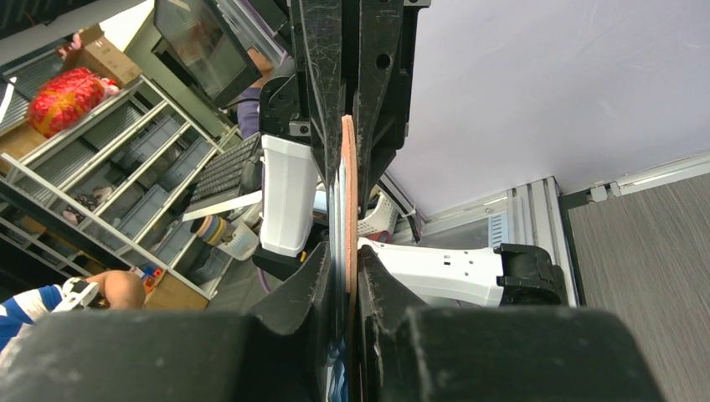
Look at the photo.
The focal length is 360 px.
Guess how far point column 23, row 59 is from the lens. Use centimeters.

I'd say 330.2 cm.

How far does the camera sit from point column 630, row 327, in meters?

About 0.443 m from the camera.

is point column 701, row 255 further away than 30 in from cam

no

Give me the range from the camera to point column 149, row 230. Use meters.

Estimated at 3.374 m.

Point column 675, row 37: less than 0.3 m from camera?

no

